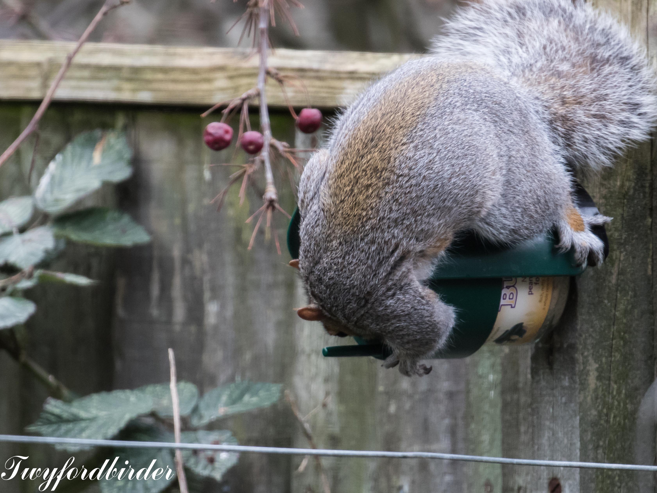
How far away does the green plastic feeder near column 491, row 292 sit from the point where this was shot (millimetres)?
741 millimetres
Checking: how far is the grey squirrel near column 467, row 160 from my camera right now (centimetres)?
75.4 centimetres
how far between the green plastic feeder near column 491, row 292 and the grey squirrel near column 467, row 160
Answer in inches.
3.1 inches
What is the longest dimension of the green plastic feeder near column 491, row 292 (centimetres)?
17.8 centimetres
